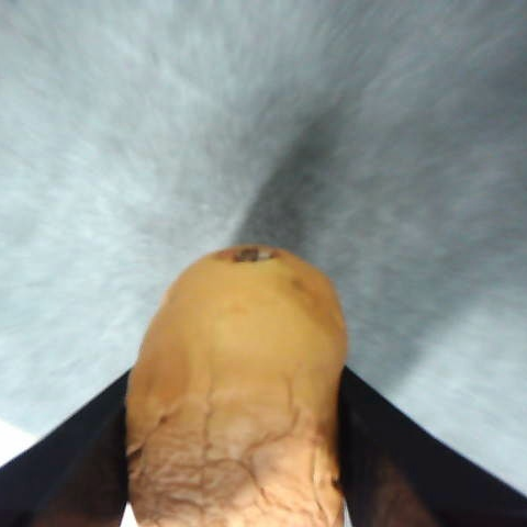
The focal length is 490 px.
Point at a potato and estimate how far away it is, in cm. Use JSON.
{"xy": [237, 384], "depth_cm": 8.7}
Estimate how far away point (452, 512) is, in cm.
6.6
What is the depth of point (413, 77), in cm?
12.4
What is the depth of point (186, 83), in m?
0.13
